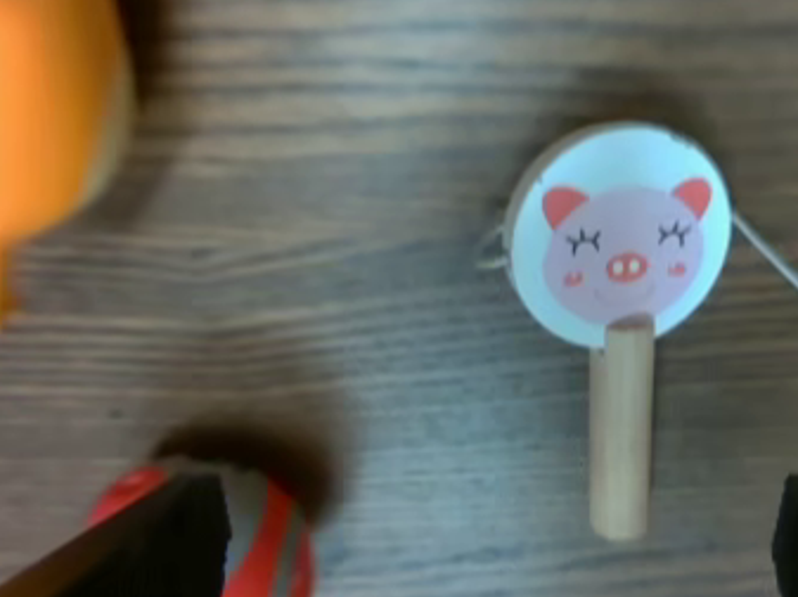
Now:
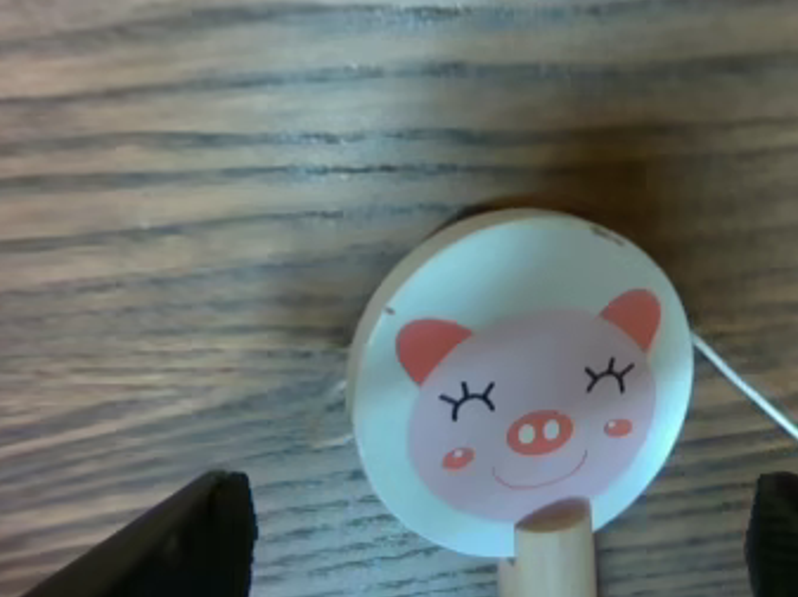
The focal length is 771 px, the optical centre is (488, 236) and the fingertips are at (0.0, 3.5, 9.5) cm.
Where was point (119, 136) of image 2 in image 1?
[354, 59]
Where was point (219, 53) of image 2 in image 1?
[426, 6]
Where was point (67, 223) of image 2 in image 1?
[315, 116]
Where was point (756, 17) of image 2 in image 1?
out of view
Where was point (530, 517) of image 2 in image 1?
[616, 322]
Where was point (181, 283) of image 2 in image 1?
[386, 160]
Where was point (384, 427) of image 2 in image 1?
[529, 255]
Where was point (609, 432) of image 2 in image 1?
[671, 272]
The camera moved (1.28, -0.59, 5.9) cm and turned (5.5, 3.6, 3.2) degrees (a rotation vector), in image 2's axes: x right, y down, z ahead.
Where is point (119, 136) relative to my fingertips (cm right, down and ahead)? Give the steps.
Same point in image 1: (354, 59)
Lens distortion: small
With the camera's turn undone = (354, 59) rotated by (-5.5, -3.6, -3.2) degrees = (299, 143)
Shift in x = 299 − 119 = 180 px
Pixels from centre = 299 − 488 = -189 px
Depth = (focal length × move right − pixels from centre × move ahead) / shift = (771 × 1.28 − (-189) × 5.9) / 180 = (986.88 − (-1115.1)) / 180 = 2101.98 / 180 = 11.7 cm
Right of the camera = (x − centre x) × depth / focal length = (119 − 488) × 11.7 / 771 = -5.6 cm
Down from the camera = (y − centre y) × depth / focal length = (136 − 236) × 11.7 / 771 = -1.5 cm
From the fingertips = (right, down, depth) − fingertips = (-5.6, -1.5, 11.7) − (0.0, 3.5, 9.5) = (-5.6, -5.0, 2.2) cm
If I closed now, would that point be between the fingertips? no
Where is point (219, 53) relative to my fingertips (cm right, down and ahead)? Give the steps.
Same point in image 1: (426, 6)
Lens distortion: small
With the camera's turn undone = (426, 6) rotated by (-5.5, -3.6, -3.2) degrees = (368, 88)
Shift in x = 368 − 219 = 149 px
Pixels from centre = 368 − 488 = -120 px
Depth = (focal length × move right − pixels from centre × move ahead) / shift = (771 × 1.28 − (-120) × 5.9) / 149 = (986.88 − (-708)) / 149 = 1694.88 / 149 = 11.4 cm
Right of the camera = (x − centre x) × depth / focal length = (219 − 488) × 11.4 / 771 = -4.0 cm
Down from the camera = (y − centre y) × depth / focal length = (53 − 236) × 11.4 / 771 = -2.7 cm
From the fingertips = (right, down, depth) − fingertips = (-4.0, -2.7, 11.4) − (0.0, 3.5, 9.5) = (-4.0, -6.2, 1.9) cm
If I closed now, would that point be between the fingertips? no
